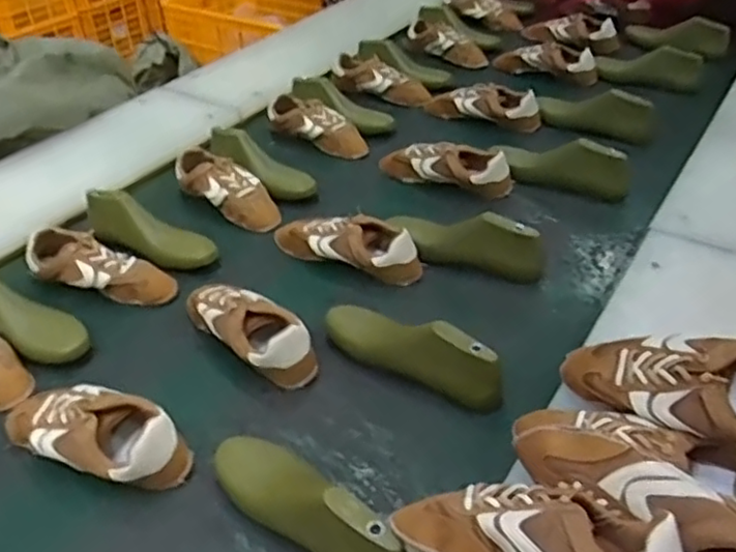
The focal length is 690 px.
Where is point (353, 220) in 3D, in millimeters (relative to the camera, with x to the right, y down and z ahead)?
(-23, -86, 1057)

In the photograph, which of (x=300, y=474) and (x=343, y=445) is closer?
(x=300, y=474)

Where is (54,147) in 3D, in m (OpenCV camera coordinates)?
(-0.646, -0.265, 1.396)

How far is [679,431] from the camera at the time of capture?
0.70 m

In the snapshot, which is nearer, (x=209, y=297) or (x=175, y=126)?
(x=209, y=297)

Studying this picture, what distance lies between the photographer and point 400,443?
32.40 inches

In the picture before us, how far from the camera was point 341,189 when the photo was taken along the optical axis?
4.484ft

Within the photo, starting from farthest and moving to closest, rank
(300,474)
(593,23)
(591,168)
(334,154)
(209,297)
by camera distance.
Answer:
(593,23) → (334,154) → (591,168) → (209,297) → (300,474)

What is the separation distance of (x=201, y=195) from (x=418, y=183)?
1.293 ft

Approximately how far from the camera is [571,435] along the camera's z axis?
0.68m

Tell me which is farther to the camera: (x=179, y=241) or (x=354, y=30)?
(x=354, y=30)

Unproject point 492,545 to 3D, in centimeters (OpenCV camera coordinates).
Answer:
(10.4, 22.5, 59.3)

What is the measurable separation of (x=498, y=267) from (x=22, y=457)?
0.69 metres

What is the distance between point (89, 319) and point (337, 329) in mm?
361

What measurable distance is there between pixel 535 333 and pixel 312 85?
2.419 ft

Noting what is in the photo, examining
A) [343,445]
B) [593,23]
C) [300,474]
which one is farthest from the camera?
[593,23]

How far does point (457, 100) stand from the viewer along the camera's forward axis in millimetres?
1472

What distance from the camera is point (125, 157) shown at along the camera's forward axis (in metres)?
1.32

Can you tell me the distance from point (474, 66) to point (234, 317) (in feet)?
3.64

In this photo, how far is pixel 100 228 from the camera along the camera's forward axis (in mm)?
1082

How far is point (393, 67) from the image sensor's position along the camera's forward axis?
5.259 feet

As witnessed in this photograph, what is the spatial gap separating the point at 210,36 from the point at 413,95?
0.90 meters

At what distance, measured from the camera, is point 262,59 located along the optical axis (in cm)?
160.0
